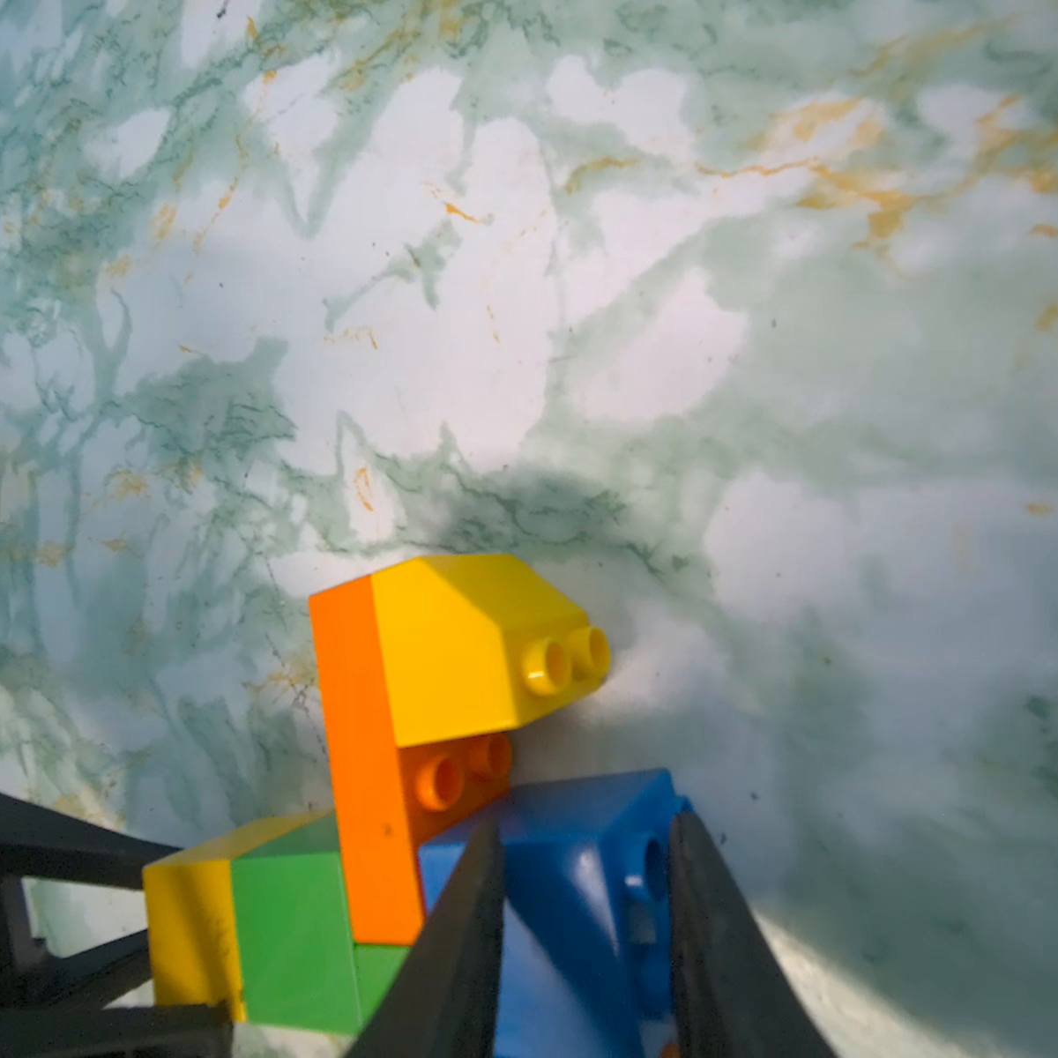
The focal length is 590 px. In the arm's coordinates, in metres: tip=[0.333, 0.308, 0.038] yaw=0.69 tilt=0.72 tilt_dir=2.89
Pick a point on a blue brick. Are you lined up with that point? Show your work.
Blue brick: pixel (577, 870)
Spot straight below the gripper: (571, 854)
Offset right in the image ≈ 0.005 m
Offset up in the image ≈ 0.002 m
Image right, in the arm's axes = (cos(yaw), sin(yaw)) = (cos(0.69), sin(0.69)) = (0.771, 0.637)
Image up, in the arm's axes = (-sin(yaw), cos(yaw)) = (-0.637, 0.771)
Move = offset right * image right + offset up * image up = 0.005 * (0.771, 0.637) + 0.002 * (-0.637, 0.771) = (0.003, 0.005) m
Target = tip + move = (0.333, 0.308) + (0.003, 0.005) = (0.336, 0.313) m
Length of the move = sqrt(0.003^2 + 0.005^2) = 0.006 m
Lined up (within 0.02 m)? 0.006 < 0.02, so yes
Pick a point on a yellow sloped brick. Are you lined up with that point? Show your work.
Yellow sloped brick: pixel (466, 641)
Spot straight below the gripper: (571, 854)
Offset right in the image ≈ -0.016 m
Offset up in the image ≈ 0.031 m
Image right, in the arm's axes = (cos(yaw), sin(yaw)) = (cos(0.69), sin(0.69)) = (0.771, 0.637)
Image up, in the arm's axes = (-sin(yaw), cos(yaw)) = (-0.637, 0.771)
Move = offset right * image right + offset up * image up = -0.016 * (0.771, 0.637) + 0.031 * (-0.637, 0.771) = (-0.032, 0.014) m
Target = tip + move = (0.333, 0.308) + (-0.032, 0.014) = (0.301, 0.322) m
Length of the move = sqrt((-0.032)^2 + 0.014^2) = 0.035 m
Lined up (within 0.02 m)? 0.035 >= 0.02, so no
